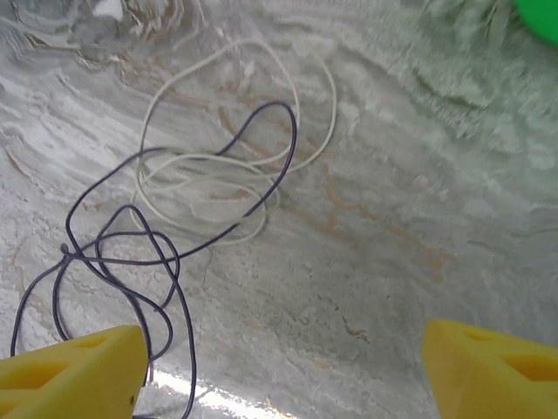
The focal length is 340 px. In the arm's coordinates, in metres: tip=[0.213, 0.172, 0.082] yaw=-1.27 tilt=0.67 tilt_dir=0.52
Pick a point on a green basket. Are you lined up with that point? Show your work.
Green basket: at (534, 17)
Where the gripper would land, going straight down: (309, 315)
Gap right in the picture: about 0.110 m
Gap up in the picture: about 0.130 m
Picture right, in the arm's axes = (cos(yaw), sin(yaw)) = (cos(-1.27), sin(-1.27)) = (0.296, -0.955)
Picture up, in the arm's axes = (-sin(yaw), cos(yaw)) = (0.955, 0.296)
Move = gap right * picture right + gap up * picture up = 0.110 * (0.296, -0.955) + 0.130 * (0.955, 0.296) = (0.157, -0.067) m
Target = tip + move = (0.213, 0.172) + (0.157, -0.067) = (0.370, 0.105) m
Length of the move = sqrt(0.157^2 + (-0.067)^2) = 0.171 m
Lined up (within 0.02 m)? 0.171 >= 0.02, so no
